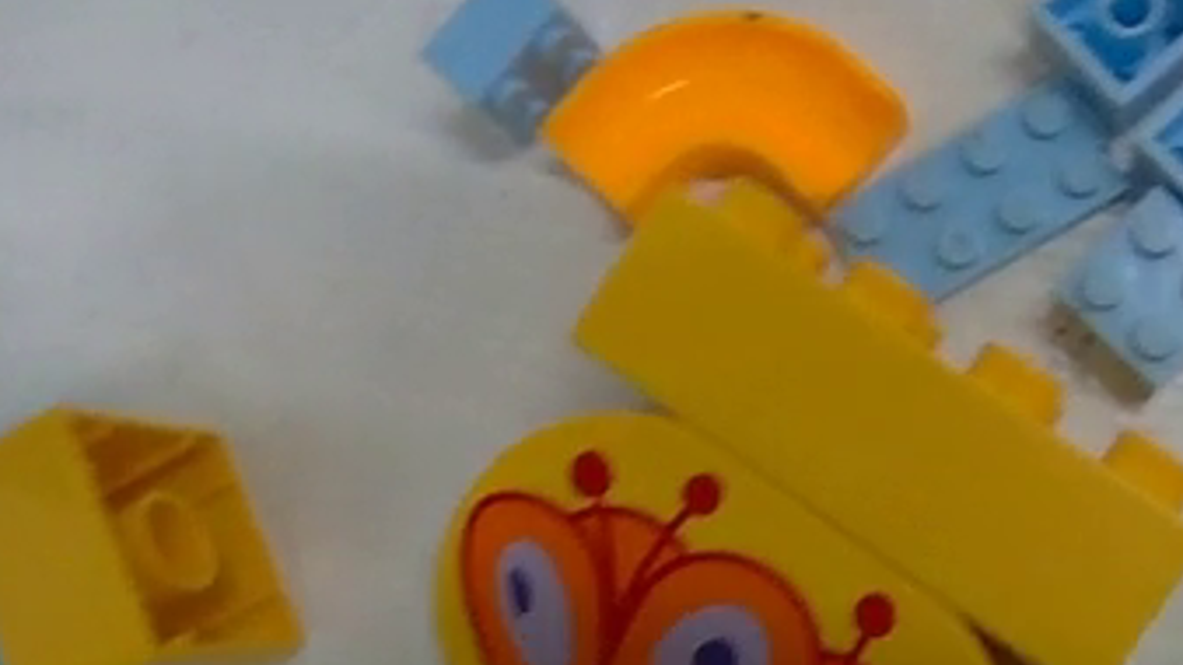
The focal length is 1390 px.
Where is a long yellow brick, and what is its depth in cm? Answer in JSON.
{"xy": [904, 439], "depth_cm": 13.5}
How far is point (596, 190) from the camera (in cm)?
17.2
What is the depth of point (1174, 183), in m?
0.15
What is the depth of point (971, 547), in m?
0.13
